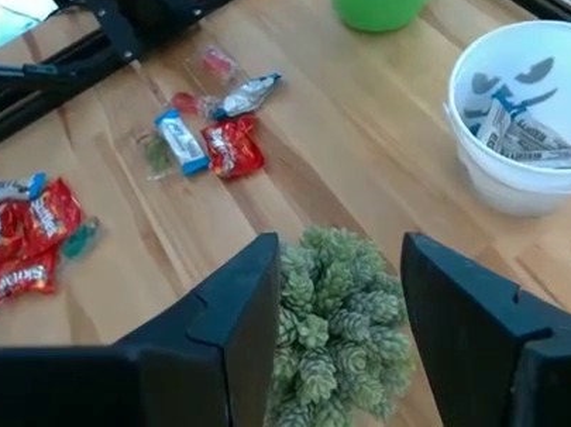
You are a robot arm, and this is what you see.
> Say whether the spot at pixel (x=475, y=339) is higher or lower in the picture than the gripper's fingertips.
lower
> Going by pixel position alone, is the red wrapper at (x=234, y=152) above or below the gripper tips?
above
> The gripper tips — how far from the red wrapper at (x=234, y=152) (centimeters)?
40.5 cm
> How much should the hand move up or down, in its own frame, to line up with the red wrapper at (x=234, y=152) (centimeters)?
10.0 cm down
